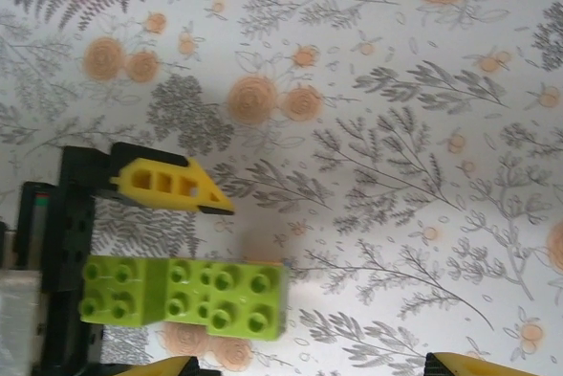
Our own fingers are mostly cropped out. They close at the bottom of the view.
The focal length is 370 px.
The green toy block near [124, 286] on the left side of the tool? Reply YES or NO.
YES
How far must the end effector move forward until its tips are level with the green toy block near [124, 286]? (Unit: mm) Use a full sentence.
In the pointing direction, the distance still to close between the jaws and the green toy block near [124, 286] is 76mm.
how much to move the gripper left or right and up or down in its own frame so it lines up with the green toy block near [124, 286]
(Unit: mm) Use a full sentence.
To center the green toy block near [124, 286] on the tool axis, the gripper moves 86mm to the left and 25mm down.
